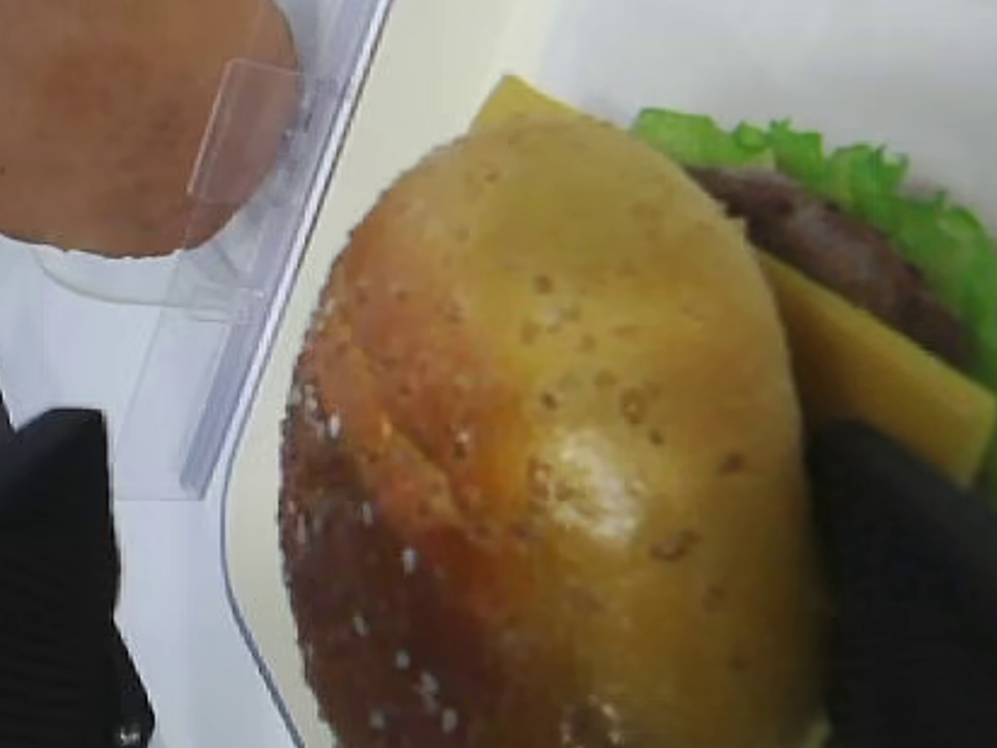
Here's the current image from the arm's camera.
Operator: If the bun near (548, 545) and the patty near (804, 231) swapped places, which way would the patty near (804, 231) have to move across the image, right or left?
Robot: left
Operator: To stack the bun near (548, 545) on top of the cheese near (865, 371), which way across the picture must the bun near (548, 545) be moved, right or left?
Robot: right
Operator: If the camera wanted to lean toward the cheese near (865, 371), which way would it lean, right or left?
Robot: right
